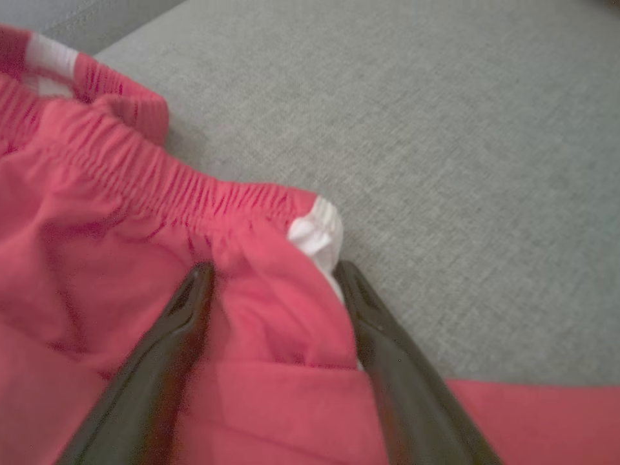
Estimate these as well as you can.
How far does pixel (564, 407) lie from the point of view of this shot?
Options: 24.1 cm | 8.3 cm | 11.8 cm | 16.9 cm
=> 8.3 cm
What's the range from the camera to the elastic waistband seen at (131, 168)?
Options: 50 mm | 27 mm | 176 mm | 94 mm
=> 94 mm
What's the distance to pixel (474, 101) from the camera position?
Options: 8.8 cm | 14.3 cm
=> 14.3 cm
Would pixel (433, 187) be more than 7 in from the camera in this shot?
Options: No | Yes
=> No
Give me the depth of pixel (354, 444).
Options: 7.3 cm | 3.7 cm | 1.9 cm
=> 7.3 cm
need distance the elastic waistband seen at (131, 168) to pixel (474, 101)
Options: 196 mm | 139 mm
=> 139 mm
